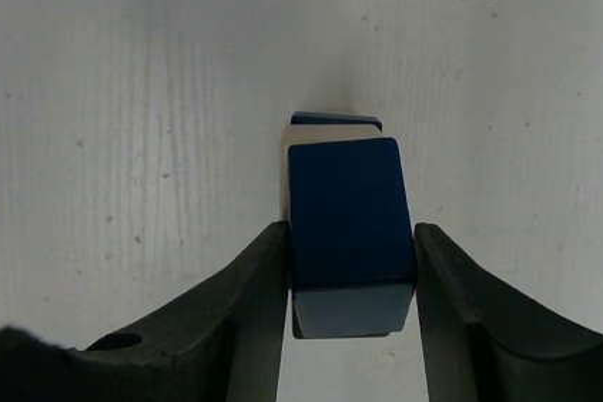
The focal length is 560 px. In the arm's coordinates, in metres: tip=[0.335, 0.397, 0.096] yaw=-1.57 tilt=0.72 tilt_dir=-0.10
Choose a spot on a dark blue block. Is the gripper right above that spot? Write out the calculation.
Dark blue block: pixel (347, 223)
Where the gripper would land: (355, 221)
Gap right in the picture ≈ -0.003 m
Gap up in the picture ≈ 0.003 m
Picture right, in the arm's axes = (cos(yaw), sin(yaw)) = (cos(-1.57), sin(-1.57)) = (0.001, -1.000)
Picture up, in the arm's axes = (-sin(yaw), cos(yaw)) = (1.000, 0.001)
Move = gap right × picture right + gap up × picture up = -0.003 × (0.001, -1.000) + 0.003 × (1.000, 0.001) = (0.003, 0.003) m
New position = tip + move = (0.335, 0.397) + (0.003, 0.003) = (0.338, 0.400) m
Distance to move = √(0.003² + 0.003²) = 0.004 m
Lined up (within 0.02 m)? 0.004 < 0.02, so yes
